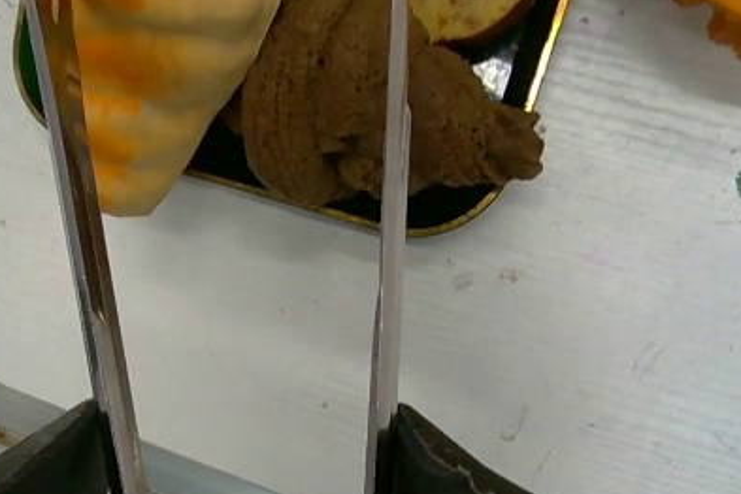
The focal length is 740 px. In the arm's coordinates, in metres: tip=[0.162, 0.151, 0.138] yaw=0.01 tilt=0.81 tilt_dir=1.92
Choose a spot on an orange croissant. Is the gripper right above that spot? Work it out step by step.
Orange croissant: at (166, 6)
Where the gripper would land: (375, 339)
Error right in the picture ≈ -0.030 m
Error up in the picture ≈ 0.090 m
Picture right, in the arm's axes = (cos(yaw), sin(yaw)) = (cos(0.01), sin(0.01)) = (1.000, 0.010)
Picture up, in the arm's axes = (-sin(yaw), cos(yaw)) = (-0.010, 1.000)
Move = error right × picture right + error up × picture up = -0.030 × (1.000, 0.010) + 0.090 × (-0.010, 1.000) = (-0.031, 0.090) m
Target = tip + move = (0.162, 0.151) + (-0.031, 0.090) = (0.131, 0.241) m
Distance to move = √((-0.031)² + 0.090²) = 0.095 m
Lined up (within 0.02 m)? 0.095 ≥ 0.02, so no
